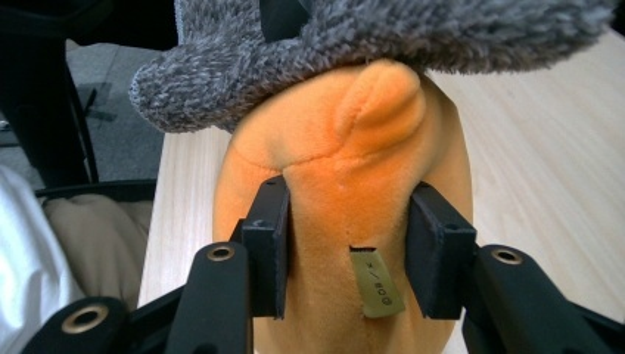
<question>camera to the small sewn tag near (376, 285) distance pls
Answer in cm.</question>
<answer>8.1 cm</answer>
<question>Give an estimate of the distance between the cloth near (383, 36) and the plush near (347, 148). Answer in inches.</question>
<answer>1.2 in</answer>
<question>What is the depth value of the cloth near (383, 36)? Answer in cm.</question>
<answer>8.1 cm</answer>
